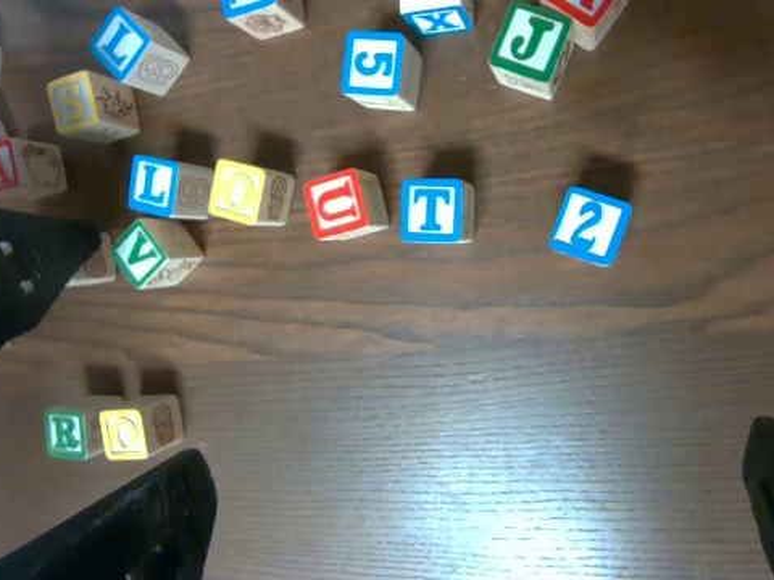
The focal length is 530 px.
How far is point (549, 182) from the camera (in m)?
0.267
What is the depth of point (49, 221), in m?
0.277
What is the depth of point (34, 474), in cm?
36.2
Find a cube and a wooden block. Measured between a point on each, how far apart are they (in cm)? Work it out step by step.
Cube: pixel (145, 58), depth: about 28.4 cm
Wooden block: pixel (345, 207), depth: about 26.0 cm
Gap across the image: about 14.4 cm
Depth gap = 28.4 - 26.0 = 2.4 cm
Distance = sqrt(gap across the image^2 + depth gap^2) = sqrt(14.4^2 + 2.4^2) = 14.6 cm
